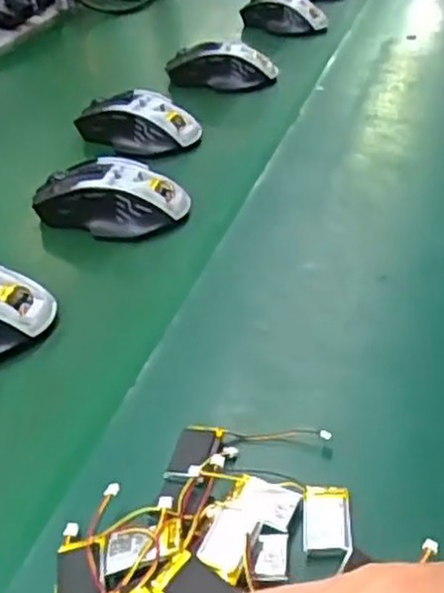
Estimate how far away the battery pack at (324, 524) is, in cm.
31.5
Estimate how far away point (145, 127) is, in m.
0.617
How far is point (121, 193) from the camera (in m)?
0.520
